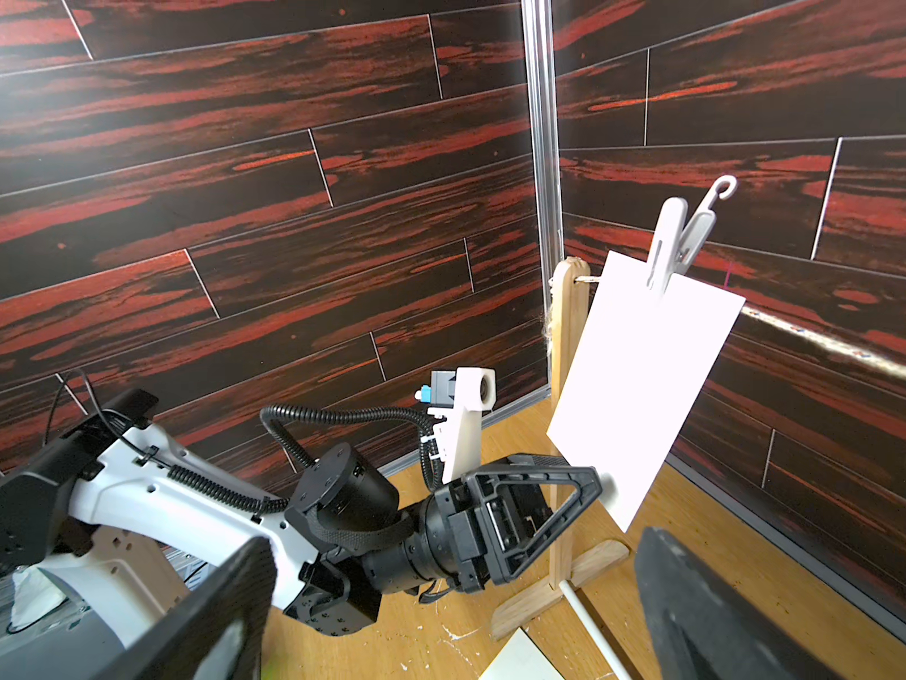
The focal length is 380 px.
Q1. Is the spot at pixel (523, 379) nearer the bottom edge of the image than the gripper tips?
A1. no

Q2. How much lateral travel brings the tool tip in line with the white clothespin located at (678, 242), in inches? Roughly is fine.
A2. 5in right

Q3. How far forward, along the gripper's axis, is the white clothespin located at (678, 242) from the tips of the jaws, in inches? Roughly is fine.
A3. around 6in

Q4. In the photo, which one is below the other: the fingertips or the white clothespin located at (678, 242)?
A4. the fingertips

